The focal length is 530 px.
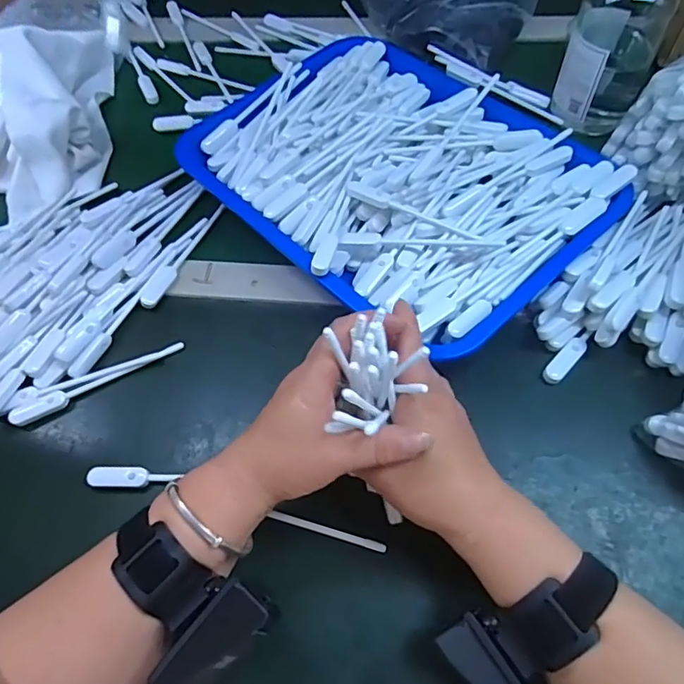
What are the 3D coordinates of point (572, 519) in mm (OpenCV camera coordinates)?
(157, 121, 363)

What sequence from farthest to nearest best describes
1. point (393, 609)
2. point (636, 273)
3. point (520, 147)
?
1. point (520, 147)
2. point (636, 273)
3. point (393, 609)

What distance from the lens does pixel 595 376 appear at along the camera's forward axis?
1.362ft

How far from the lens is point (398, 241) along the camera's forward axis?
45.2 centimetres

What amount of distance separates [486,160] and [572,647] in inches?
15.37

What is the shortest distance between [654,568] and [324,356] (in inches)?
10.05

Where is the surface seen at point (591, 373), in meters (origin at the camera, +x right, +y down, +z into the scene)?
(0.195, 0.024, 0.416)

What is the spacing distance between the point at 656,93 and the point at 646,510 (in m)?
0.327

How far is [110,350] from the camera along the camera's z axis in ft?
1.501

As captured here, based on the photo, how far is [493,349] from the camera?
1.409 feet

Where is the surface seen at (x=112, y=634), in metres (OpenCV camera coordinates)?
(-0.120, 0.153, 0.278)

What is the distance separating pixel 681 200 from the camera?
1.529 feet

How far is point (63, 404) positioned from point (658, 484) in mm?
454

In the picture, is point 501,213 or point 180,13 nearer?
point 501,213

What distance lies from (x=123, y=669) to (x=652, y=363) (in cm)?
40.8

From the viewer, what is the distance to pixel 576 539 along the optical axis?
357mm

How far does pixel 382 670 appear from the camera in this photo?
0.327m

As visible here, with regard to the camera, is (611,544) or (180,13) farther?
(180,13)

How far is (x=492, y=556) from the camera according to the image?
290mm

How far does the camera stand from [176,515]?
297mm

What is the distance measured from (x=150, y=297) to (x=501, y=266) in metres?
0.303

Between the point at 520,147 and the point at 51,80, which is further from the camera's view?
the point at 51,80

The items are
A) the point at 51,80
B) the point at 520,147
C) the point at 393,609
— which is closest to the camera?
the point at 393,609
